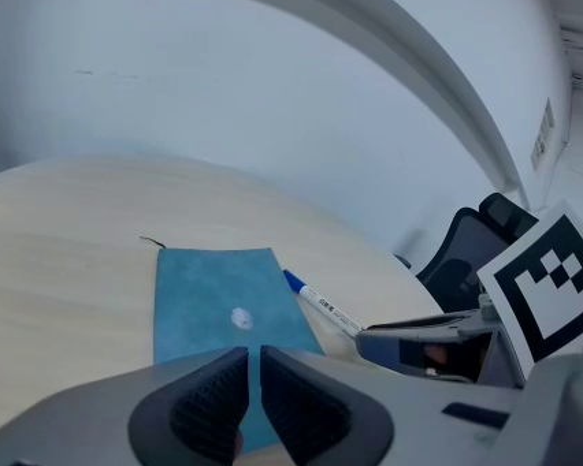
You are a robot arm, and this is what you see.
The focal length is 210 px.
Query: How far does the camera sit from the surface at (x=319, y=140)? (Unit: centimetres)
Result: ~79.0 cm
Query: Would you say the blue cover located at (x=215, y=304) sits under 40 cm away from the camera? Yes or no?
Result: Yes
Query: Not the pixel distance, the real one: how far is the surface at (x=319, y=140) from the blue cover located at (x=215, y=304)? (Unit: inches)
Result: ~30.2 in
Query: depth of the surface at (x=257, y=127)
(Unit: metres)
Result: ~0.694 m
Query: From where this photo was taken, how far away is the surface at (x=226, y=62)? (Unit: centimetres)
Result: ~55.0 cm
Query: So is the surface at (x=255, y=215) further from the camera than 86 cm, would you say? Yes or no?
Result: No
